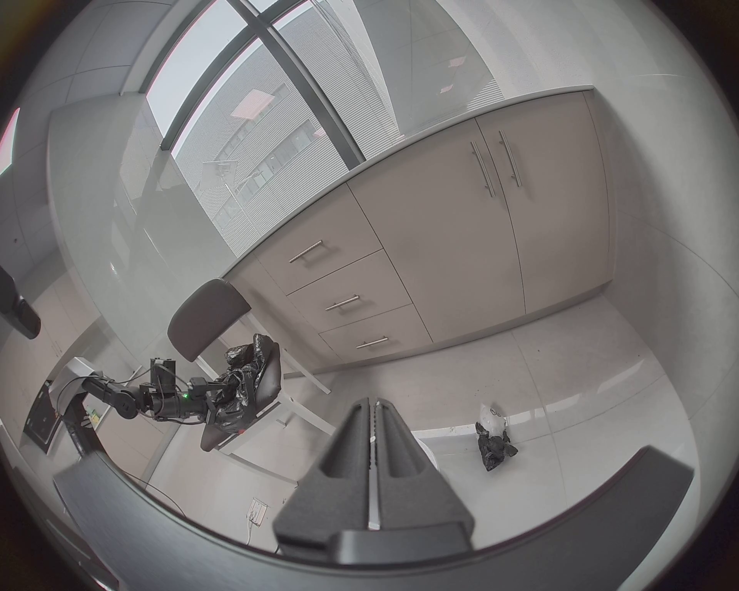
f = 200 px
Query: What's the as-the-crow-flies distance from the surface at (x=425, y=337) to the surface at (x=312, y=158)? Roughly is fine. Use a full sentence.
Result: The estimated distance from the surface at (x=312, y=158) to the surface at (x=425, y=337) is 102 cm.
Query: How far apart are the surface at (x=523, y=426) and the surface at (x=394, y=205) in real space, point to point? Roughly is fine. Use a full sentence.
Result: The direct distance between the surface at (x=523, y=426) and the surface at (x=394, y=205) works out to 76 cm.
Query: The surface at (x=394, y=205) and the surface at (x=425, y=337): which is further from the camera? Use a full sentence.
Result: Of the surface at (x=394, y=205) and the surface at (x=425, y=337), the more distant from the viewpoint is the surface at (x=425, y=337).
